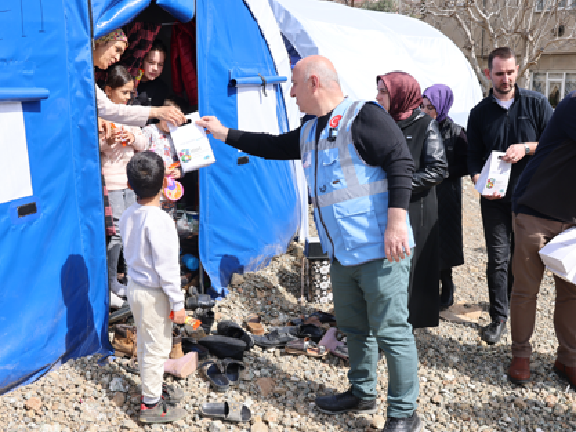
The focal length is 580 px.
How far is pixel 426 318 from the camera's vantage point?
3.84 m

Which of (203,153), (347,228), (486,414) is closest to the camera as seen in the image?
(347,228)

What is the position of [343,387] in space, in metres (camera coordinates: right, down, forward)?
(0.33, 1.03, 3.46)

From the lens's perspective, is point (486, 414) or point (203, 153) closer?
point (486, 414)

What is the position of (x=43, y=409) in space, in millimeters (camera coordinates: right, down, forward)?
(-1284, 1017, 3041)

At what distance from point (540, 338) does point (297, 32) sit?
16.4 feet

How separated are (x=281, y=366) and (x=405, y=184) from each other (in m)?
1.65

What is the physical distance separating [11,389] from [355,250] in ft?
6.69

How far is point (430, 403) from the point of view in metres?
3.34

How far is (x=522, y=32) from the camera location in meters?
12.8

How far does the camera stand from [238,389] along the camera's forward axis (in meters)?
3.38

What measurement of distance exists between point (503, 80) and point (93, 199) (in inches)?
110

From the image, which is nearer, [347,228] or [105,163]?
[347,228]

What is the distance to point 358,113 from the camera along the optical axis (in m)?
2.65

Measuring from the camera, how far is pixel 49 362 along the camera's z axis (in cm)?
331

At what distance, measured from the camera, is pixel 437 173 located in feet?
11.6

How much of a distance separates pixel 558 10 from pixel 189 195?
476 inches

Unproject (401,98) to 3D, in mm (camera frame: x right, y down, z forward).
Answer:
(684, -708, 3480)

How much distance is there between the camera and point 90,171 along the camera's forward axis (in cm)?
350

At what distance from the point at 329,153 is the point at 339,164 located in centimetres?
7

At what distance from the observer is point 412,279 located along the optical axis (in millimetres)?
3766

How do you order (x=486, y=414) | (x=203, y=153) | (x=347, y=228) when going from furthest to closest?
1. (x=203, y=153)
2. (x=486, y=414)
3. (x=347, y=228)
